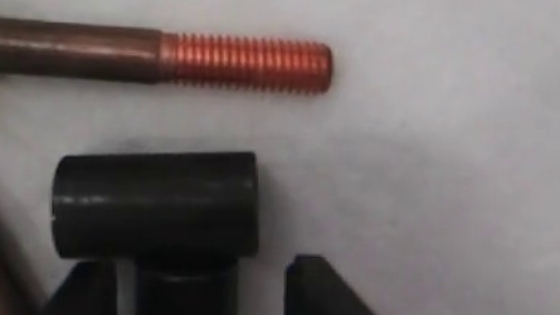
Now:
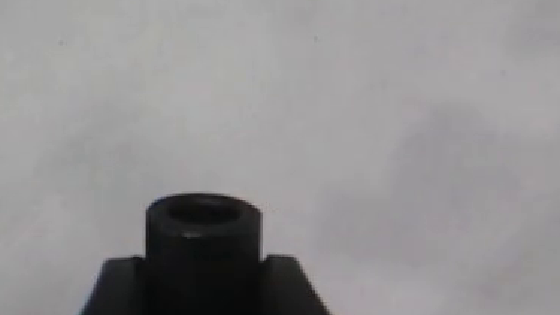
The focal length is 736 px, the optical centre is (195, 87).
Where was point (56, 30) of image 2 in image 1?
out of view
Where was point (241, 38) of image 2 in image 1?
out of view
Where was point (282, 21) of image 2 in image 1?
out of view
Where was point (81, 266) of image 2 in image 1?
out of view
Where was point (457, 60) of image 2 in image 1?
out of view
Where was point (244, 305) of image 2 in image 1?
on the gripper
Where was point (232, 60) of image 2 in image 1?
out of view
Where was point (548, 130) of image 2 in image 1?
out of view
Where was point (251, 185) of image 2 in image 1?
out of view
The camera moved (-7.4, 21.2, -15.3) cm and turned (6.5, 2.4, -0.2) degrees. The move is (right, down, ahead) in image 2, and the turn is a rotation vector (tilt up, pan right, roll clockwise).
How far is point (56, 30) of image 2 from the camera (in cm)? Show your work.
Match in image 1: out of view, so can't triangulate
Depth by eye ≈ 29.2 cm
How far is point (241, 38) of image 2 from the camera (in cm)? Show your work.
Match in image 1: out of view, so can't triangulate
Depth by eye ≈ 29.2 cm
